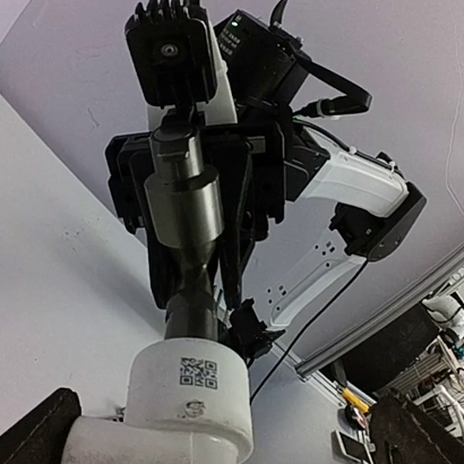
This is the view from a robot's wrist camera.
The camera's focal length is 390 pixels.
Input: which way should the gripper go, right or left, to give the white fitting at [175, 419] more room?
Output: right
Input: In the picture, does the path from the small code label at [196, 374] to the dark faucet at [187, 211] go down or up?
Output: up
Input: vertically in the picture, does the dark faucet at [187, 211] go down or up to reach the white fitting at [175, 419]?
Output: down
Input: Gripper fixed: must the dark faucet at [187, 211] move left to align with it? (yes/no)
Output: no
